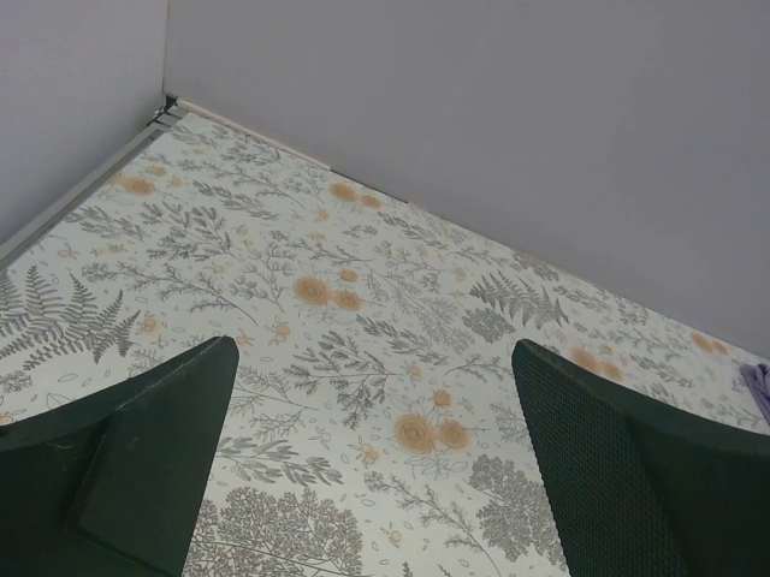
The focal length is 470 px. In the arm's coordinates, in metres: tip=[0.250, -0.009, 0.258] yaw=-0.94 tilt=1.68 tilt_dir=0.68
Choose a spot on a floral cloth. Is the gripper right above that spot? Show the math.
Floral cloth: at (375, 456)
Going straight down, the gripper lands at: (231, 571)
Gap right in the picture ≈ 0.100 m
Gap up in the picture ≈ 0.101 m
Picture right, in the arm's axes = (cos(yaw), sin(yaw)) = (cos(-0.94), sin(-0.94)) = (0.590, -0.808)
Picture up, in the arm's axes = (-sin(yaw), cos(yaw)) = (0.808, 0.590)
Move = gap right · picture right + gap up · picture up = 0.100 · (0.590, -0.808) + 0.101 · (0.808, 0.590) = (0.141, -0.021) m
Target = tip + move = (0.250, -0.009) + (0.141, -0.021) = (0.391, -0.030) m
Distance to move = √(0.141² + (-0.021)²) = 0.143 m
Lined up (within 0.02 m)? 0.143 ≥ 0.02, so no
